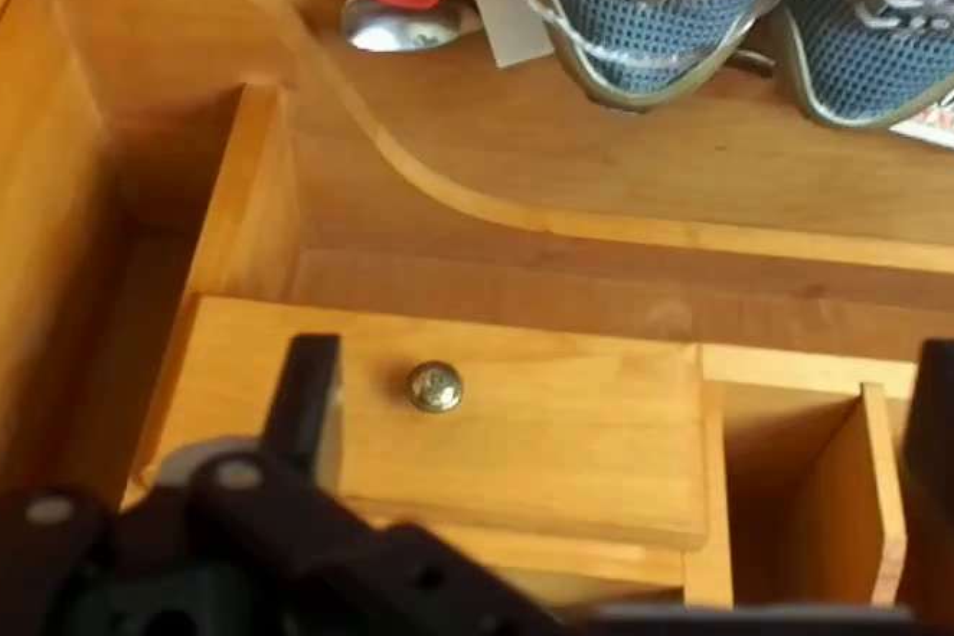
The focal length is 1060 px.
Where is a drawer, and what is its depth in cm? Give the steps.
Location: (559, 455)
Edge pixels: (170, 393), (701, 448)
Span in the image = √((701 − 170)² + (448 − 393)²) = 534 px
Actual span ≈ 20.4 cm
Distance = focal length × actual span ÷ span in the image = 1060 × 20.4 ÷ 534 = 40.5 cm
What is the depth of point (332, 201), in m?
0.61
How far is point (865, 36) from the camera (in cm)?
40.2
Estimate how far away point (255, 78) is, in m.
0.53
